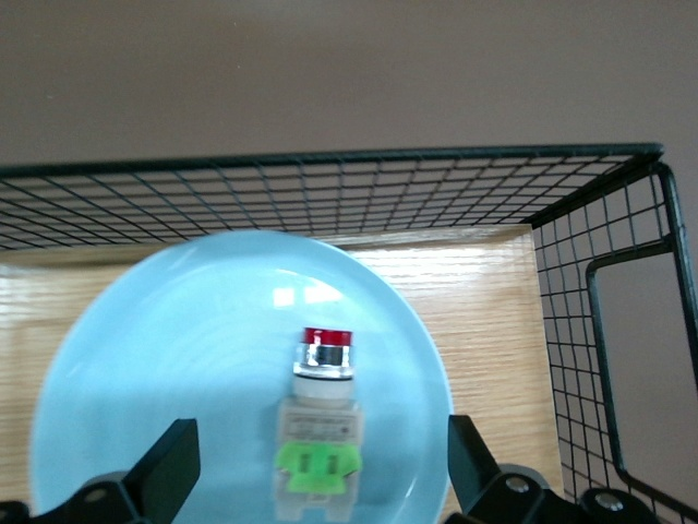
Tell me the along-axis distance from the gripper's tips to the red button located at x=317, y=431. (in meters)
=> Looks like 0.027 meters.
